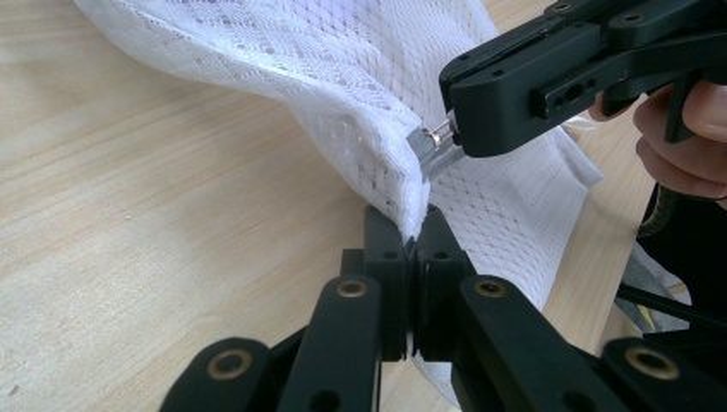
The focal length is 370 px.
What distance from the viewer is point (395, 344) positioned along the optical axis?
7.8 cm

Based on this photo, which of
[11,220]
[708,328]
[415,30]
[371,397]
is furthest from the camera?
[708,328]

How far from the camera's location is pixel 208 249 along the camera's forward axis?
5.41 inches

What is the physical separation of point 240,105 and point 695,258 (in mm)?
1066

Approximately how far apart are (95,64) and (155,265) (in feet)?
0.278

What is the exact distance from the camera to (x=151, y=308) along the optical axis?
12.2 centimetres

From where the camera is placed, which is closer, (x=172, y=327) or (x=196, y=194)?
(x=172, y=327)

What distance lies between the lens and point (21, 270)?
0.110 meters

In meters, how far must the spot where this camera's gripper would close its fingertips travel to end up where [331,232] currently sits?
0.056

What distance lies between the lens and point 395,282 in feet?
0.258

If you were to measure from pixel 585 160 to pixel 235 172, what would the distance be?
0.251 m

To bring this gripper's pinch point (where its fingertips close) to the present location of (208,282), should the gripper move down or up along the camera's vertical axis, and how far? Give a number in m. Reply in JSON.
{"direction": "down", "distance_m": 0.020}

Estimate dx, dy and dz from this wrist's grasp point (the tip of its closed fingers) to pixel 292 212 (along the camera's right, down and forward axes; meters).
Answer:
(-0.040, -0.005, 0.046)

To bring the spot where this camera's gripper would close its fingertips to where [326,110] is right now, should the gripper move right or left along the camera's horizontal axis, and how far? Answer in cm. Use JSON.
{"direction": "left", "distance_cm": 2.0}

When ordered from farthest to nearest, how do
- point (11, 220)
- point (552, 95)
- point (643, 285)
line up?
1. point (643, 285)
2. point (11, 220)
3. point (552, 95)

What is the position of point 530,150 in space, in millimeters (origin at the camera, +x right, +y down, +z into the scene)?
(112, -38, 248)

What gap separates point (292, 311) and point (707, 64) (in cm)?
14.6

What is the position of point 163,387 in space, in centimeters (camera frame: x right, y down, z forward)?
(-6.3, 5.7, 11.6)

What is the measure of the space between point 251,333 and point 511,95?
0.114 metres

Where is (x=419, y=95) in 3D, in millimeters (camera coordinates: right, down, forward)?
(29, -59, 197)

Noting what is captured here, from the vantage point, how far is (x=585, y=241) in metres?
0.253

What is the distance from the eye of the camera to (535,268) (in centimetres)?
20.7

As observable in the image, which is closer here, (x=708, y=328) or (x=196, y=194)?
(x=196, y=194)

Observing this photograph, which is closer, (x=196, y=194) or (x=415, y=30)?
(x=196, y=194)

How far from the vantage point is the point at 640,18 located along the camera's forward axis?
0.093 m

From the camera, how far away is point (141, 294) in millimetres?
122
